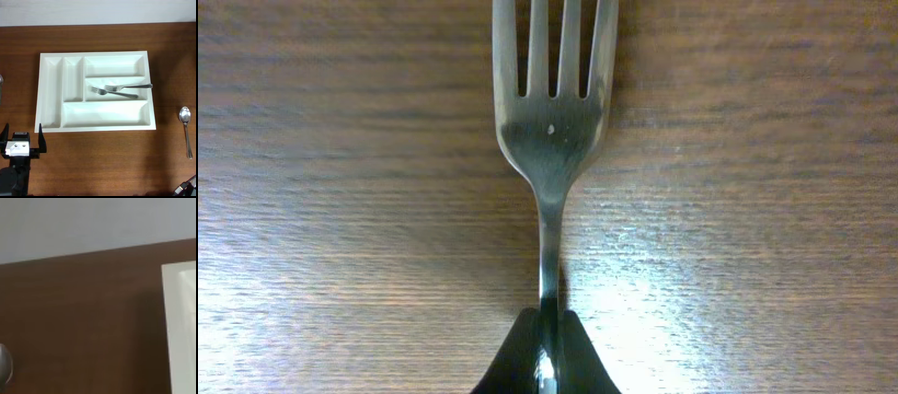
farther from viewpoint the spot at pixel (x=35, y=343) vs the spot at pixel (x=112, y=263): The spot at pixel (x=112, y=263)
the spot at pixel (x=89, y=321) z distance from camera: 19 in
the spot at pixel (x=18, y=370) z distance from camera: 17 in
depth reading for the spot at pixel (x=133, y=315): 18 in
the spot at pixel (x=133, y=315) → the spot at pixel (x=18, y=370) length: 5 in
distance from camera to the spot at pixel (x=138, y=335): 17 in
